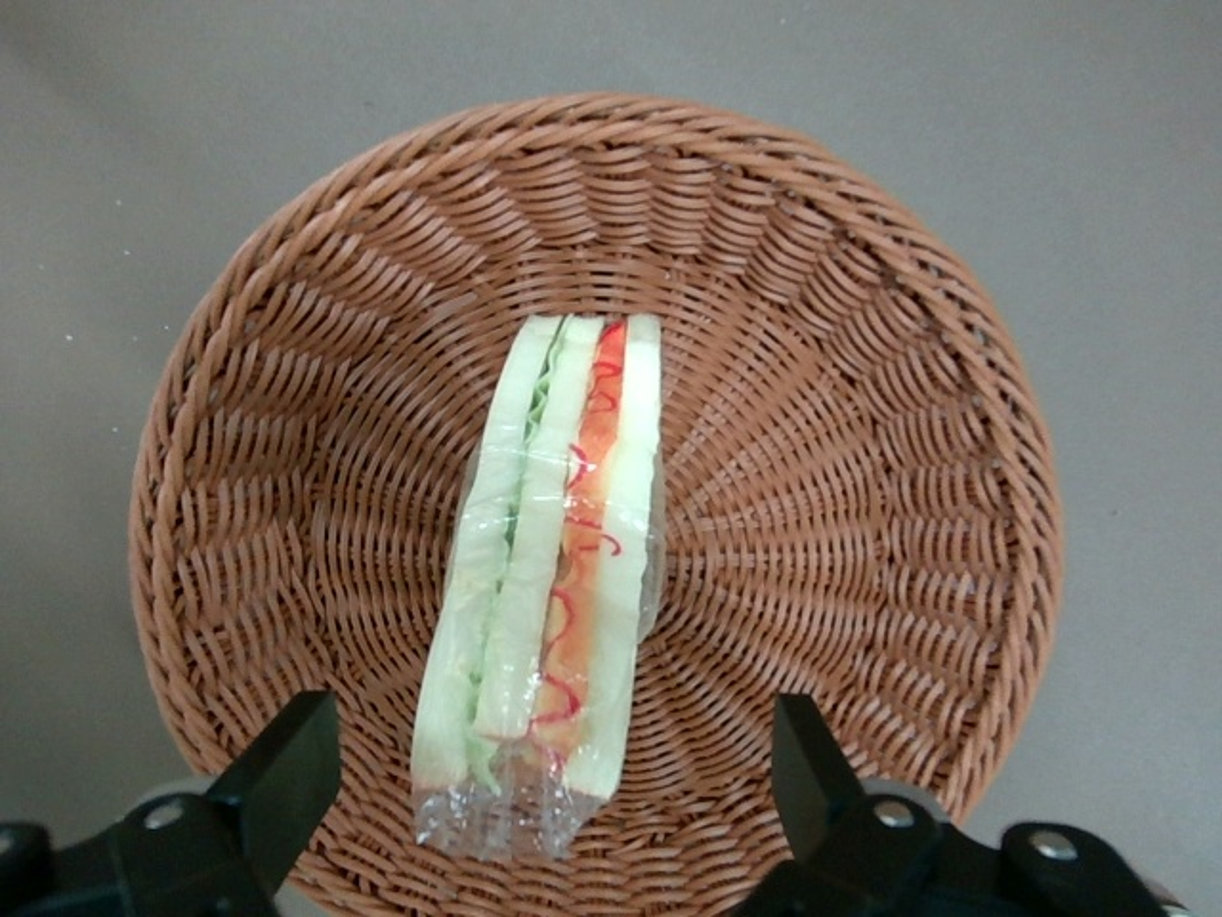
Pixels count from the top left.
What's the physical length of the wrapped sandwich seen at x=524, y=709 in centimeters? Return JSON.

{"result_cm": 15.8}

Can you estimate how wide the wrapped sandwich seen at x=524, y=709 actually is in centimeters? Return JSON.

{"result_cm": 5.4}

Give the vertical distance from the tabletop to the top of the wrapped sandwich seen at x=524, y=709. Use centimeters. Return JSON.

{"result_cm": 13.2}

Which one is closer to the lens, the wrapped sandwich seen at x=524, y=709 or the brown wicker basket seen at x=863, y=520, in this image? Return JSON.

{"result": "wrapped sandwich"}

